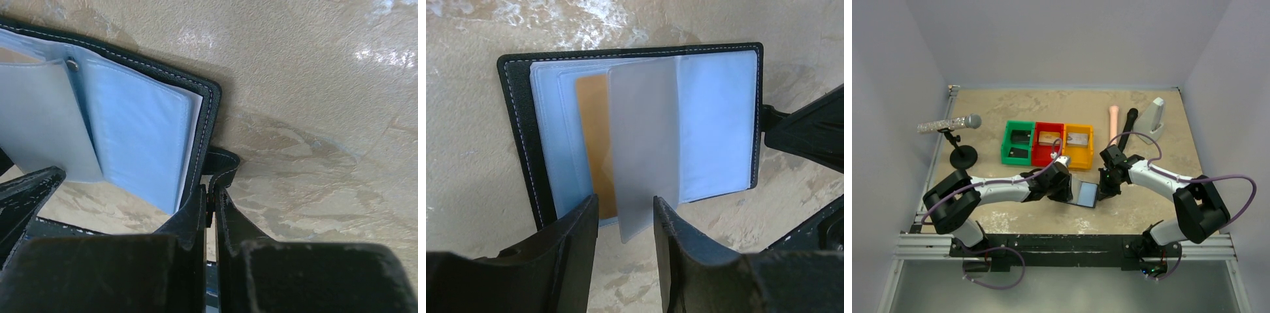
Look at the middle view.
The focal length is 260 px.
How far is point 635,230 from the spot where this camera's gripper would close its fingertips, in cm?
3.6

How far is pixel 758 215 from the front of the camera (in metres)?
0.23

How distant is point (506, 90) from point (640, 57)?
0.07 m

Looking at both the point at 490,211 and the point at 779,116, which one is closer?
the point at 490,211

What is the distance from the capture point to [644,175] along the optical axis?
0.16 meters

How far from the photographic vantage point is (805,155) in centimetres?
16.0

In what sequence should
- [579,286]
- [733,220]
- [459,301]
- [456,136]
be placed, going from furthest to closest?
[733,220] → [456,136] → [579,286] → [459,301]

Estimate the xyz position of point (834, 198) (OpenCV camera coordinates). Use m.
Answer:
(0.218, 0.045, 0.281)

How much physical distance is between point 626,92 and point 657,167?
5.0cm

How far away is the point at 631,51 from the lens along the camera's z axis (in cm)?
13.8

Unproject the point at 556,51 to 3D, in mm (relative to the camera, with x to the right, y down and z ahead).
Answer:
(-41, -53, 125)

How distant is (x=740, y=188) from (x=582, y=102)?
13.3 centimetres

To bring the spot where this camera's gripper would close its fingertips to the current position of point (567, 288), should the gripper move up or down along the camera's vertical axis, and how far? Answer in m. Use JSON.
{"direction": "down", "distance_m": 0.017}

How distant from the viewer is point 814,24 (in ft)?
0.63

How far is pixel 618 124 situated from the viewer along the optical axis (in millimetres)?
141

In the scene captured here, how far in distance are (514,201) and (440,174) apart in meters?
0.04

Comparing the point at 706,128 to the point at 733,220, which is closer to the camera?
the point at 706,128

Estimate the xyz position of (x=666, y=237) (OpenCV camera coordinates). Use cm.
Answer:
(0.9, 2.7, 8.6)

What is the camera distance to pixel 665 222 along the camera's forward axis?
0.327 ft

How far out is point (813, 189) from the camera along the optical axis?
0.847 ft

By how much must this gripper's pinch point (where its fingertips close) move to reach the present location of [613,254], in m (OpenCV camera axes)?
(-0.010, 0.042, 0.027)

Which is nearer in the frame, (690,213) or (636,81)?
(636,81)

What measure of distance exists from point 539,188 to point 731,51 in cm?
14.1

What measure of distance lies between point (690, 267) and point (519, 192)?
11.6 centimetres

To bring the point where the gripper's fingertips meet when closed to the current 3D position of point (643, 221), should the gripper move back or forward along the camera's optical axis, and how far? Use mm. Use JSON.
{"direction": "forward", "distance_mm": 24}

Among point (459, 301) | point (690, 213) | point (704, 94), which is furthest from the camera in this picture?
point (690, 213)

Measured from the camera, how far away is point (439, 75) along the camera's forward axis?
4.30 inches
